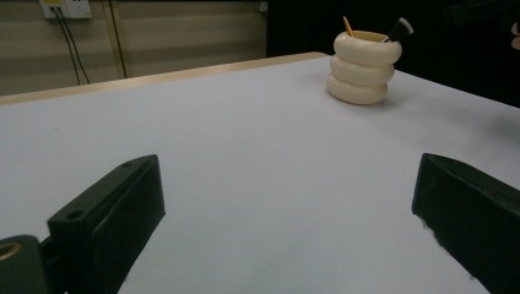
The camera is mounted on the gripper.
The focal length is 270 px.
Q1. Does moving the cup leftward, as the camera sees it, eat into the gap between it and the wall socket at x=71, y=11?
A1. Yes.

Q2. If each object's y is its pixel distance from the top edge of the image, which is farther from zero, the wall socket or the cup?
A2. The cup.

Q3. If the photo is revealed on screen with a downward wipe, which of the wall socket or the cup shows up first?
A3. The wall socket.

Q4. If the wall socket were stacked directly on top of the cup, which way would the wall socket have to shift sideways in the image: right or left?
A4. Right.

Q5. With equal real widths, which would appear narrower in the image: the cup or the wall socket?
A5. The wall socket.

